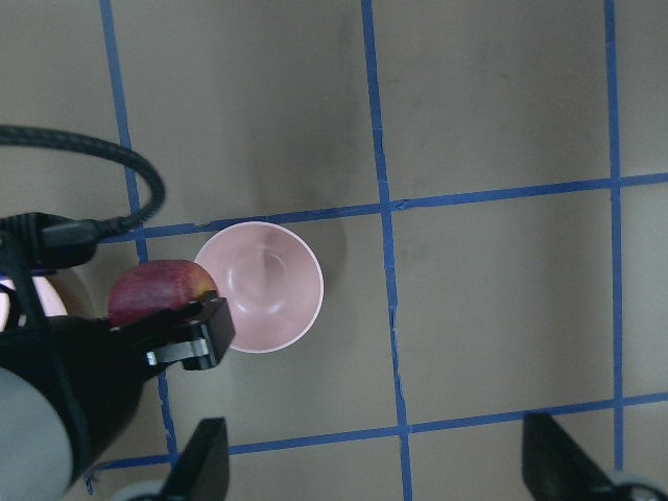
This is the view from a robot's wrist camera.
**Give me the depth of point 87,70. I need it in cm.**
The distance from the camera to point 87,70 is 44.7 centimetres.

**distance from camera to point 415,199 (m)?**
The estimated depth of point 415,199 from the camera is 0.479 metres.

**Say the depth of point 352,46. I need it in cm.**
In this image, the depth of point 352,46 is roughly 45.5 centimetres.

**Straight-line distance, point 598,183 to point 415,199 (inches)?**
Point 598,183 and point 415,199 sit about 7.3 inches from each other.

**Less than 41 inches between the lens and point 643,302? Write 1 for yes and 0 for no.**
1

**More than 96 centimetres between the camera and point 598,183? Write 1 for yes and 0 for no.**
0

